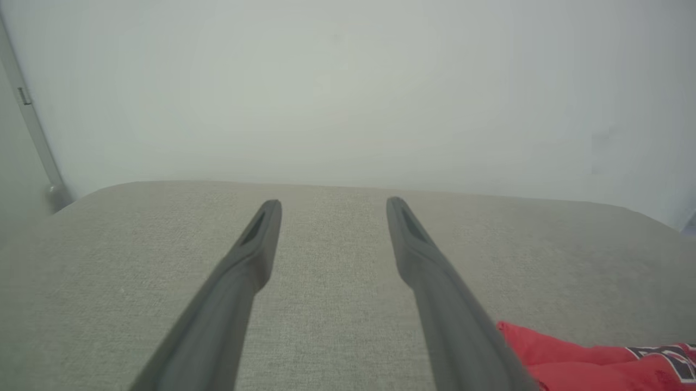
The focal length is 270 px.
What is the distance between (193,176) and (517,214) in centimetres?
70.7

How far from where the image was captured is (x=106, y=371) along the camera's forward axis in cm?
18.2

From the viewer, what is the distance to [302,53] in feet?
1.807

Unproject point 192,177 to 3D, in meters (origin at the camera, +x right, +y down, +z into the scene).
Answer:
(-0.386, -0.021, 0.660)

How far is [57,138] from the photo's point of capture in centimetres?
60.0

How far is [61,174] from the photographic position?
64.4cm

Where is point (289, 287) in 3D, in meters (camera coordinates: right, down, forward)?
(-0.058, 0.101, 0.264)

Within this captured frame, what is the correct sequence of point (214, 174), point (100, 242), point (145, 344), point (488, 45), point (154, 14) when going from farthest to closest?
1. point (214, 174)
2. point (488, 45)
3. point (154, 14)
4. point (100, 242)
5. point (145, 344)

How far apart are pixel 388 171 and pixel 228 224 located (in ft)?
1.426

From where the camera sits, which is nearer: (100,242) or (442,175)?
(100,242)

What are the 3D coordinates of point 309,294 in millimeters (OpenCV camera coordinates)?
(-37, 106, 259)

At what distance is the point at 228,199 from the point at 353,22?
0.418m

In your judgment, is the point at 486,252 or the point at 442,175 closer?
the point at 486,252

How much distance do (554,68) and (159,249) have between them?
825 mm

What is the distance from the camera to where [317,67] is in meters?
0.564

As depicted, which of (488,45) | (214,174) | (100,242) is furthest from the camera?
(214,174)

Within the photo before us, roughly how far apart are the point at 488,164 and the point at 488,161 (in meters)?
0.012

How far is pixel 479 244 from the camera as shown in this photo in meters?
0.353

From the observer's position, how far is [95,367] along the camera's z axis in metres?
0.183

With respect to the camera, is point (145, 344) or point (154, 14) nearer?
point (145, 344)

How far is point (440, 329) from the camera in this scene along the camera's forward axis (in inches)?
2.40

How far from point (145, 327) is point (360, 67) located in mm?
551

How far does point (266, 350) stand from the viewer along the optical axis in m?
0.208
